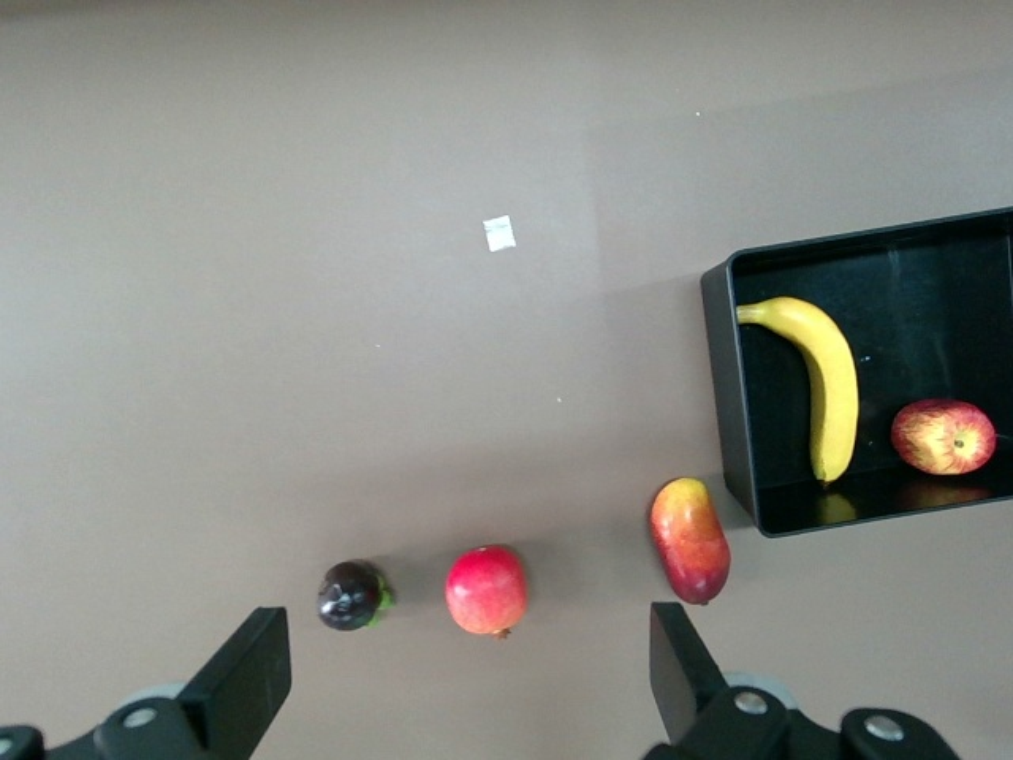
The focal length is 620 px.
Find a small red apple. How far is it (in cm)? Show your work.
Position in the image: (942, 437)
Edge pixels: (944, 399), (944, 475)
Size in pixels = 475 − 399 = 76 px
Actual size ≈ 6.9 cm
Depth = focal length × actual size ÷ size in pixels = 620 × 6.9 ÷ 76 = 56.3 cm
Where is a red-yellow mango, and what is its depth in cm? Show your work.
Position in the image: (690, 540)
Edge pixels: (669, 483), (711, 599)
Size in pixels = √((711 − 669)² + (599 − 483)²) = 123 px
Actual size ≈ 11.2 cm
Depth = focal length × actual size ÷ size in pixels = 620 × 11.2 ÷ 123 = 56.5 cm
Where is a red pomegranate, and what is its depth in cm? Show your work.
Position in the image: (488, 589)
Edge pixels: (486, 547), (486, 634)
Size in pixels = 634 − 547 = 87 px
Actual size ≈ 7.7 cm
Depth = focal length × actual size ÷ size in pixels = 620 × 7.7 ÷ 87 = 54.9 cm
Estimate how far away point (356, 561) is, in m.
0.613
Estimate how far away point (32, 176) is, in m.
0.572
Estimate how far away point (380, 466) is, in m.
0.602
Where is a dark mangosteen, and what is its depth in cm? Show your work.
Position in the image: (352, 597)
Edge pixels: (317, 608), (387, 581)
Size in pixels = √((387 − 317)² + (608 − 581)²) = 75 px
Actual size ≈ 7.0 cm
Depth = focal length × actual size ÷ size in pixels = 620 × 7.0 ÷ 75 = 57.9 cm
